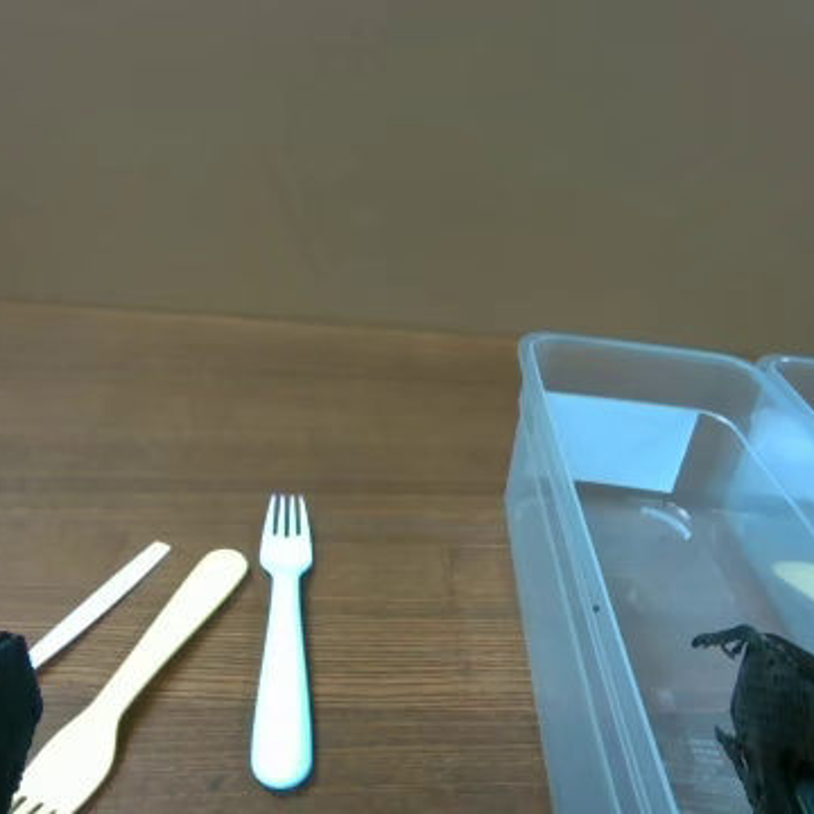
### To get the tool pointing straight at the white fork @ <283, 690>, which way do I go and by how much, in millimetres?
42 to the left, then 157 down

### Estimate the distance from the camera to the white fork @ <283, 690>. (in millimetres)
292

